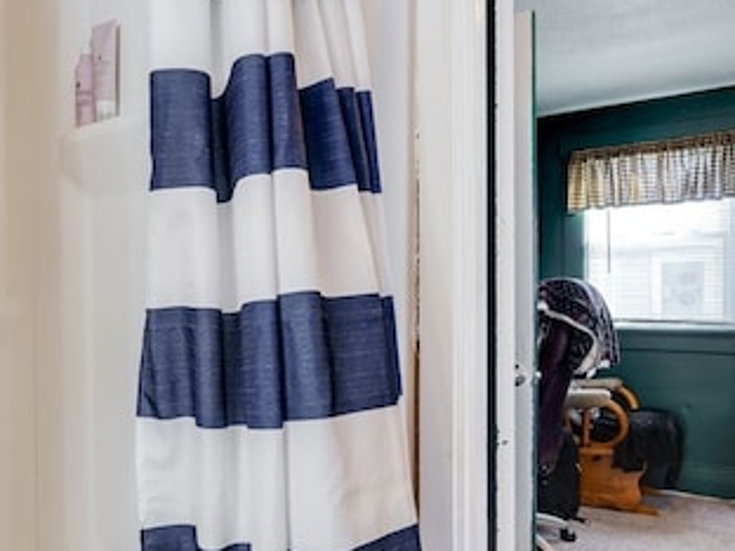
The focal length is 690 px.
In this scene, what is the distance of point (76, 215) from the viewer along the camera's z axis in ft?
4.49

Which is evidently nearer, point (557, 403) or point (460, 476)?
point (460, 476)

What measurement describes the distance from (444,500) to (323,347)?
0.41 metres

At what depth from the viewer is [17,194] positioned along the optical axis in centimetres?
147

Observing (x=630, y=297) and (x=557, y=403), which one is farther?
(x=630, y=297)

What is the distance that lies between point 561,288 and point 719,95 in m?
2.18

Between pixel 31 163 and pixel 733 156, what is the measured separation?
14.5 feet

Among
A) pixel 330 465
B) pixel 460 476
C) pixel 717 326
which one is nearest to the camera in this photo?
pixel 330 465

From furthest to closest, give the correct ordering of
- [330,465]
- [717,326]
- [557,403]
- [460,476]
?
[717,326] → [557,403] → [460,476] → [330,465]

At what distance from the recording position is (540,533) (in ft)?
12.1

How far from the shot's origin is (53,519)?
54.8 inches

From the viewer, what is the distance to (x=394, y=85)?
4.00 ft

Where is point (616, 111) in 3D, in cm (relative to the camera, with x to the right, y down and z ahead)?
(162, -110, 516)

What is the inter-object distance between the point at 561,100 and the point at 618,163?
2.01ft

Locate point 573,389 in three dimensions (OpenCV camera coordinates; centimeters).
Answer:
(119, 70, 444)

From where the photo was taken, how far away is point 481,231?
123cm

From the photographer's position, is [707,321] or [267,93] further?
[707,321]

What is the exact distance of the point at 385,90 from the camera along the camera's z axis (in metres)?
1.22

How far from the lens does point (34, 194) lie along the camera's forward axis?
56.8 inches

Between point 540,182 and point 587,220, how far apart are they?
42 cm

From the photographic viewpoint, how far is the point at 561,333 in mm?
3363

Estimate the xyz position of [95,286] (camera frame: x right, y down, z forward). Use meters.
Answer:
(-0.56, 0.02, 1.34)

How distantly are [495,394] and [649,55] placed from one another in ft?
11.3
